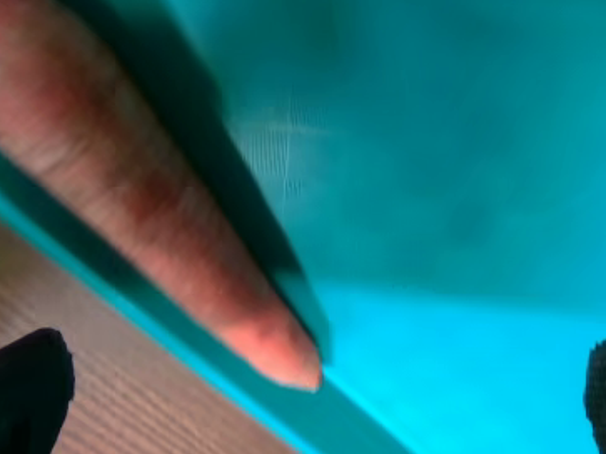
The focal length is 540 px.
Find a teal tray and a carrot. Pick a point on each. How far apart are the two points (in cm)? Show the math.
Teal tray: at (498, 72), depth ≈ 11.2 cm
Carrot: at (22, 69), depth ≈ 9.3 cm
Offset across the image ≈ 8.8 cm
Depth offset = 11.2 - 9.3 = 1.9 cm
Straight-line distance = √(offset across the image² + depth offset²) = √(8.8² + 1.9²) = 9.0 cm
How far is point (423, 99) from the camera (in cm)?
11.6
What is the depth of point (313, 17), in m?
0.110
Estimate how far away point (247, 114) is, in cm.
12.2
